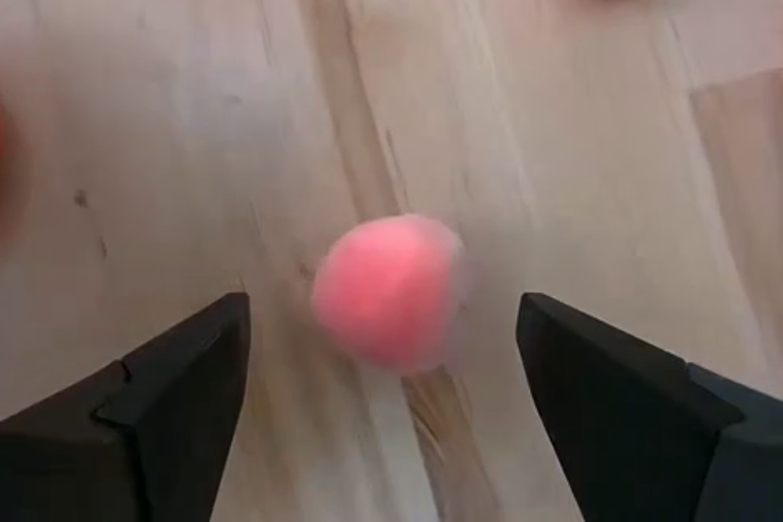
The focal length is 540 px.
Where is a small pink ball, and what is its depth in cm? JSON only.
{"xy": [388, 293], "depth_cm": 10.2}
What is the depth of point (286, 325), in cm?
11.9
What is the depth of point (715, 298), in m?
0.137
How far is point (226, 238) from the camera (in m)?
0.119
